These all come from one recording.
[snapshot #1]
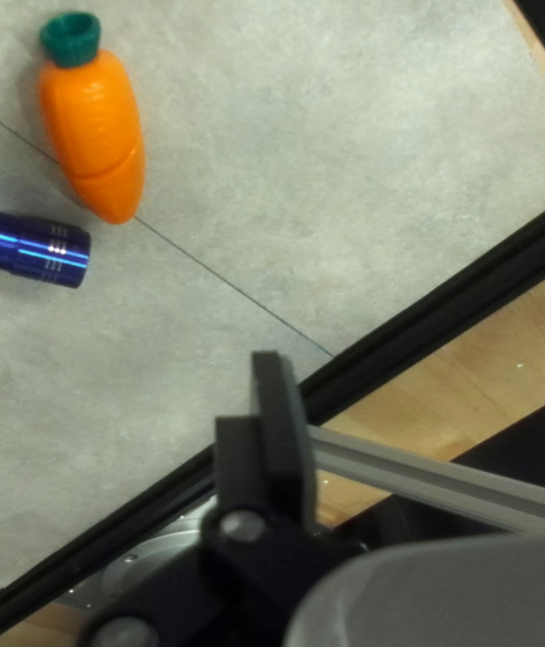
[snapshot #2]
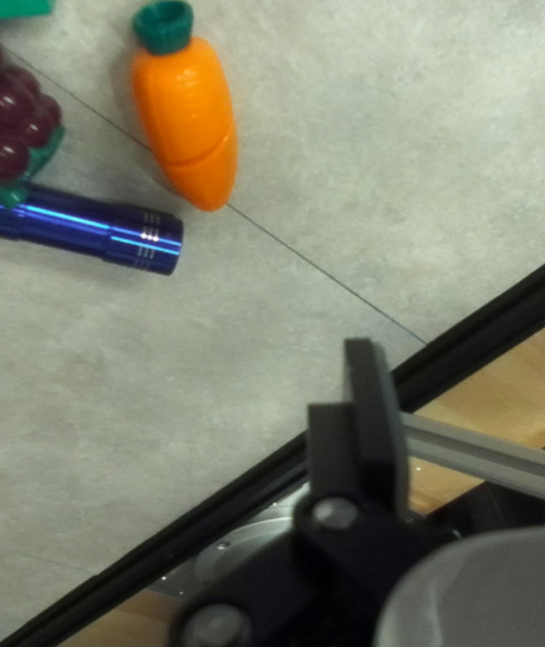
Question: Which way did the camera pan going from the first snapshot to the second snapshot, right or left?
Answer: left

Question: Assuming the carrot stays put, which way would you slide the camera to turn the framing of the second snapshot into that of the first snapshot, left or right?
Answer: right

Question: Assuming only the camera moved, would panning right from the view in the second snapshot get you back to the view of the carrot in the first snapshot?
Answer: yes

